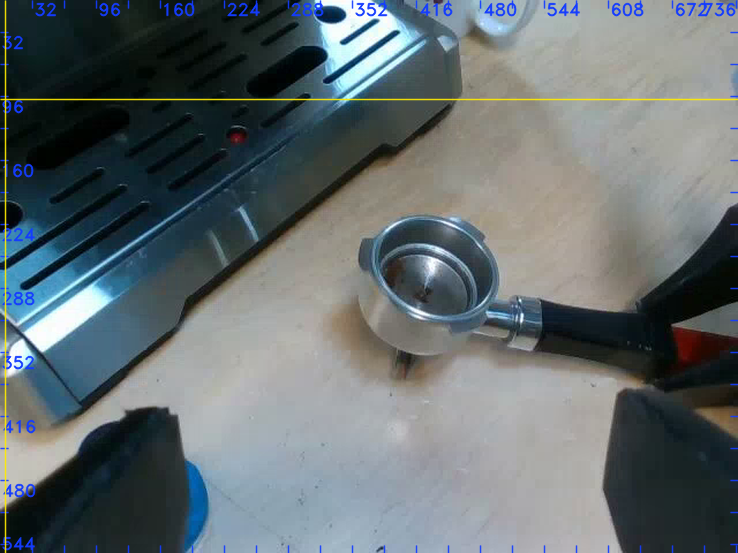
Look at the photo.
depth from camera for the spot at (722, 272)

0.318 metres.

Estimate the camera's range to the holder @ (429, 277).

0.333 metres.

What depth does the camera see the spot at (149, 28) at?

0.396 metres.

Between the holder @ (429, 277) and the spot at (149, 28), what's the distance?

0.217 metres.

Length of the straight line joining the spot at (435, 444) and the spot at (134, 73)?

0.252 metres.

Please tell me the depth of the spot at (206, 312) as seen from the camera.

0.363 metres.

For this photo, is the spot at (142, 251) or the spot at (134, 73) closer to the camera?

The spot at (142, 251).

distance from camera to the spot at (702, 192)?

0.445 metres.

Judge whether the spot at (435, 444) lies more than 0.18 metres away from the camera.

Yes.

